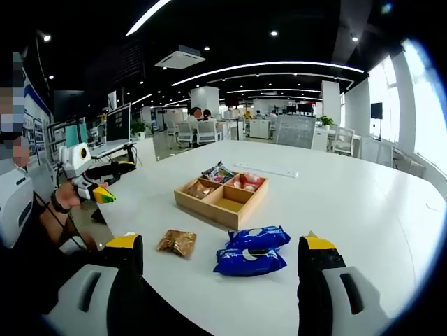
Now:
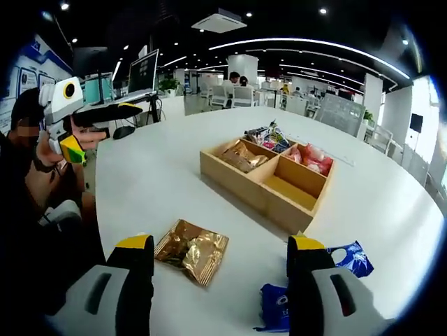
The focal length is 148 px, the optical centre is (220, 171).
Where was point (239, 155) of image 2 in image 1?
[197, 189]
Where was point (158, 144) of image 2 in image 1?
[143, 188]
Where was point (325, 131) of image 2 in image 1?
[275, 153]
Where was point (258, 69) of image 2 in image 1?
[219, 99]
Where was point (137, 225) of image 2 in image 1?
[144, 237]
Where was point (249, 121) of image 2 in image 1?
[210, 158]
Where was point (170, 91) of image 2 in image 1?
[140, 134]
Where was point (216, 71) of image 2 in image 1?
[180, 106]
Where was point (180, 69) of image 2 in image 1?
[146, 107]
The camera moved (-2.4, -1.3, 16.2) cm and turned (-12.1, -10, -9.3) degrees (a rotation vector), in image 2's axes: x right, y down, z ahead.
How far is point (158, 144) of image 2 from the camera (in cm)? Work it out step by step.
In image 1: (143, 188)
Lens distortion: too large to triangulate
Depth by eye ≈ 39.8 cm
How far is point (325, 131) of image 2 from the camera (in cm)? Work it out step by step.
In image 1: (275, 153)
Lens distortion: too large to triangulate
Depth by eye ≈ 60.9 cm
